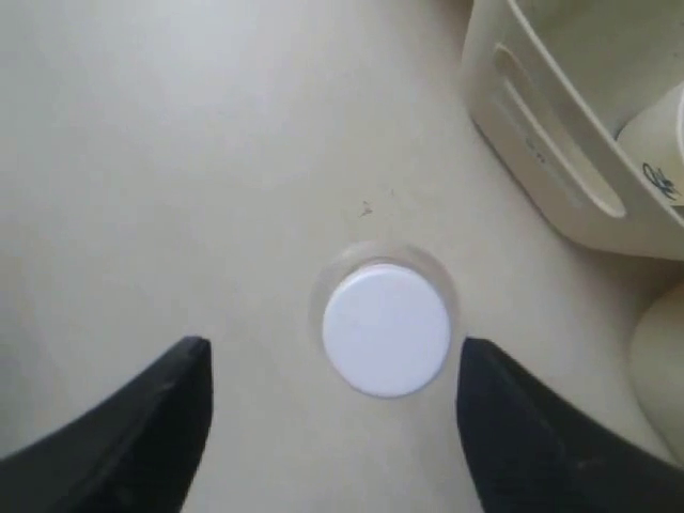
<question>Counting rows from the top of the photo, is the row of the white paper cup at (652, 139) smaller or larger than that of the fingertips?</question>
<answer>smaller</answer>
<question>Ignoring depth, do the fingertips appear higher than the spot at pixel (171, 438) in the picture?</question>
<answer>yes</answer>
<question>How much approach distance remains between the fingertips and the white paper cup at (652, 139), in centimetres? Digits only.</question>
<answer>13.7</answer>
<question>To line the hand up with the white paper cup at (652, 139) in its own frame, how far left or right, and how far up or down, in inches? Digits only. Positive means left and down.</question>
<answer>[-5.6, -1.1]</answer>
